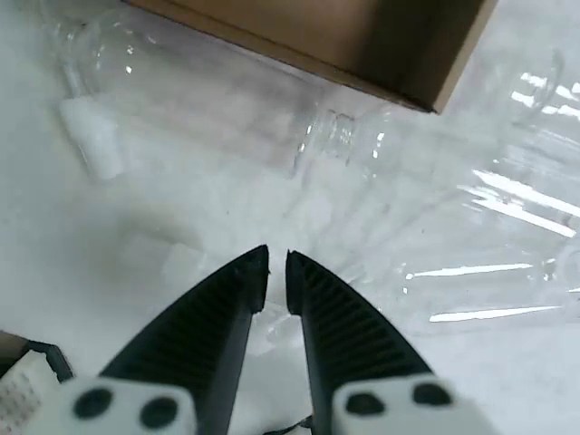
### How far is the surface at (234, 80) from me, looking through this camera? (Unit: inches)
That's 7.5in.

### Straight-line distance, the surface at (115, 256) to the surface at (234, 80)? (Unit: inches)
approx 4.6in

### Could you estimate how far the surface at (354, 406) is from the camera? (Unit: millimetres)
Looks like 74mm.

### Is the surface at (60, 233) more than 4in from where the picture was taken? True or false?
true

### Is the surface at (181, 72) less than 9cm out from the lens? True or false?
false

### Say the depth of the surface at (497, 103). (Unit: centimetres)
The camera is 19.2cm from the surface at (497, 103).

